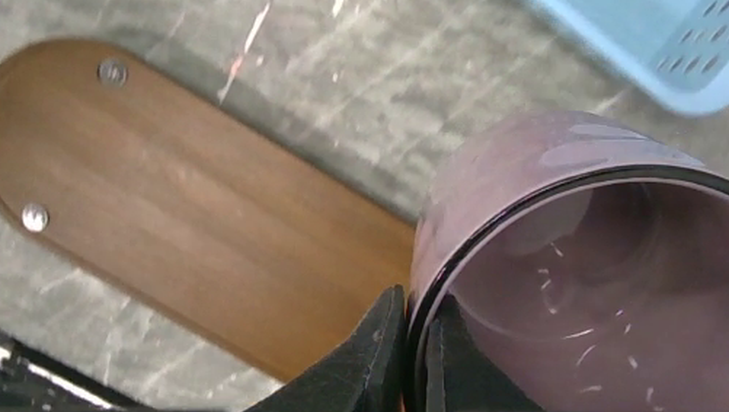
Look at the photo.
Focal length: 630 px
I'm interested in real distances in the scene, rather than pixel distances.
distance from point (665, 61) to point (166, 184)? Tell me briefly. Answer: Just about 23.0cm.
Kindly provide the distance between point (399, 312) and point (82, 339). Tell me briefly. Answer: 28.1cm
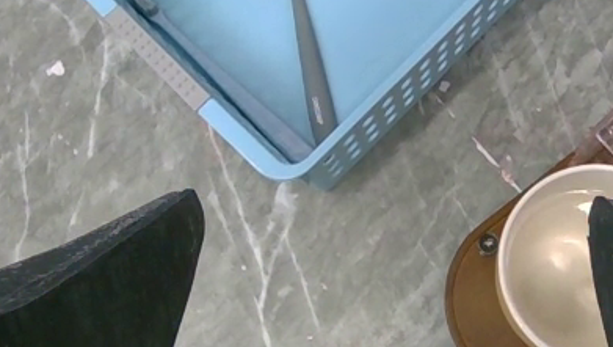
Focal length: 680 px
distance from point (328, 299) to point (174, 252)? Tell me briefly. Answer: Just about 27.1cm.
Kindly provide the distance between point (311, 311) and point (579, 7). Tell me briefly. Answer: 25.4cm
